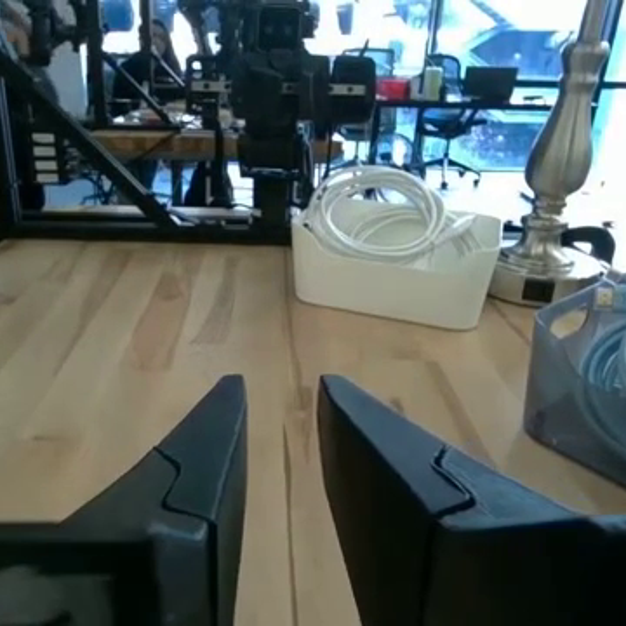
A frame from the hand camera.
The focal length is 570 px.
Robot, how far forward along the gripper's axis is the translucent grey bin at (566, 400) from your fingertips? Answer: around 8.3 in
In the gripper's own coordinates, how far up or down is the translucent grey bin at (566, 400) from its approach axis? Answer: down 4.7 in
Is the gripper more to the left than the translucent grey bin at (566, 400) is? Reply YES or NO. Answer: YES
